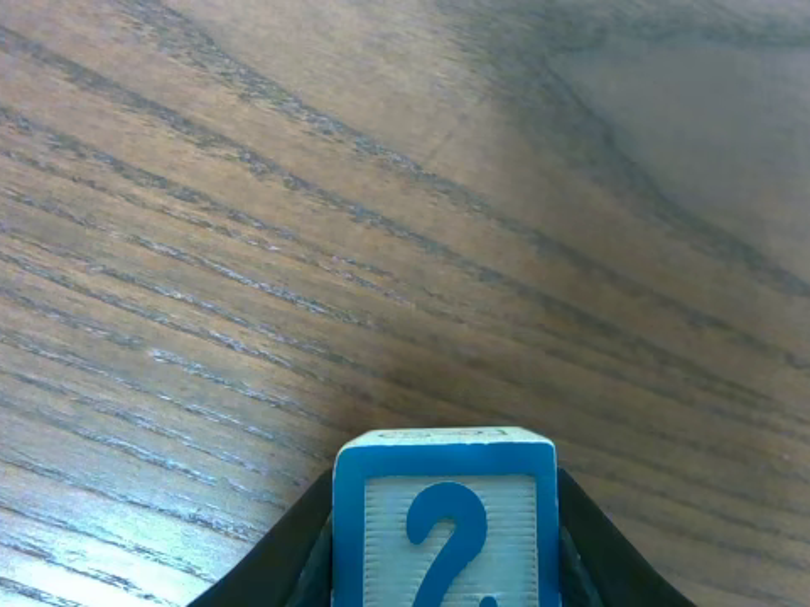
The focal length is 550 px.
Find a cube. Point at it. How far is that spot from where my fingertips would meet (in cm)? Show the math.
Where the fingertips would meet: pixel (435, 498), depth ≈ 9.5 cm
Cube: pixel (442, 491), depth ≈ 7.2 cm
Ahead = object depth - fingertip depth = 7.2 - 9.5 = -2.3 cm
Right of the fingertips ≈ 0.1 cm
Down from the fingertips ≈ -0.9 cm
Straight-line distance = √(ahead² + right² + down²) = √((-2.3)² + 0.1² + (-0.9)²) = 2.5 cm
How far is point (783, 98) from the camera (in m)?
0.127
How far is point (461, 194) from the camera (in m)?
0.113
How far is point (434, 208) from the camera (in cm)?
11.1
